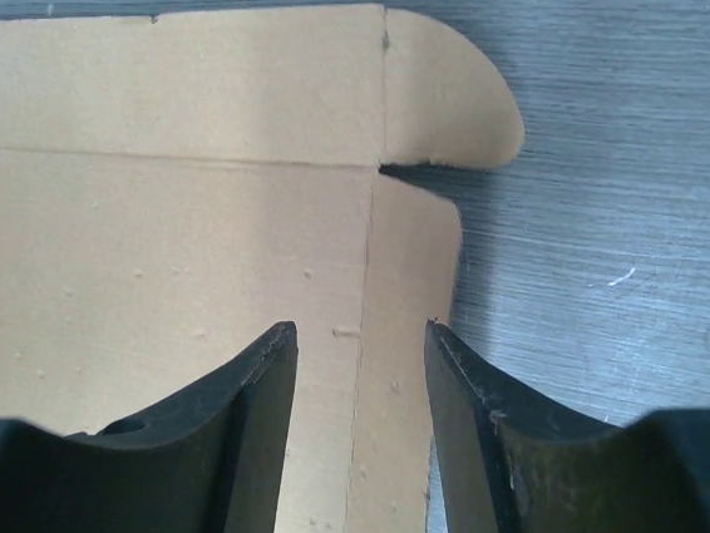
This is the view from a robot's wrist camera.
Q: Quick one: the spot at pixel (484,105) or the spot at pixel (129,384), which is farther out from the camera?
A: the spot at pixel (129,384)
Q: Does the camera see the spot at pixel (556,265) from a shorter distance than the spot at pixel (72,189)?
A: yes
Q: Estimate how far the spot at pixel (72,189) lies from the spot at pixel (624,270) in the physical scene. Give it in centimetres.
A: 26.6 cm
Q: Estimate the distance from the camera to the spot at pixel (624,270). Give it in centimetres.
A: 20.2 cm
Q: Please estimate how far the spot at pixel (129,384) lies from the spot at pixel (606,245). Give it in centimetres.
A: 24.0 cm
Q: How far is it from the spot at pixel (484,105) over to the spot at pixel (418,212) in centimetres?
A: 5.0 cm
